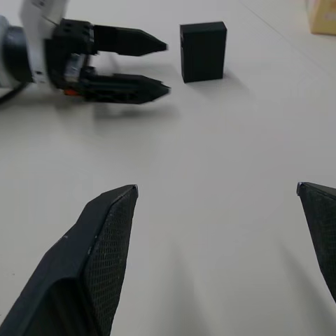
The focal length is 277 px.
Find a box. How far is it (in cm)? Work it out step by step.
Location: (202, 51)
Endpoints: (202, 24), (204, 80)
Span in pixels = sqrt((204 - 202)**2 + (80 - 24)**2) = 56 px
True span ~ 5.9 cm
Distance = focal length * true span / span in pixels = 277 * 5.9 / 56 = 29.2 cm
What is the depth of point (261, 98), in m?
0.298
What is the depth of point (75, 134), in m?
0.255
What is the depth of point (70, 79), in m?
0.241
